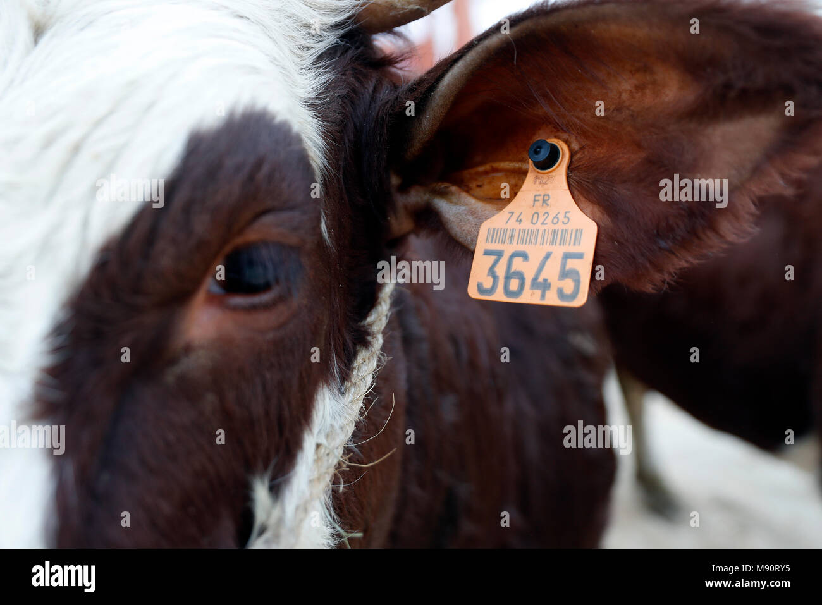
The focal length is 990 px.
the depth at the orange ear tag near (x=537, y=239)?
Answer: Roughly 43.7 cm from the viewpoint.
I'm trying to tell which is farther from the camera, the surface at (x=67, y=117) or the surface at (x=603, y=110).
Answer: The surface at (x=603, y=110), it's more distant.
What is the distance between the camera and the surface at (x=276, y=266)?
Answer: 39.8 cm, roughly.
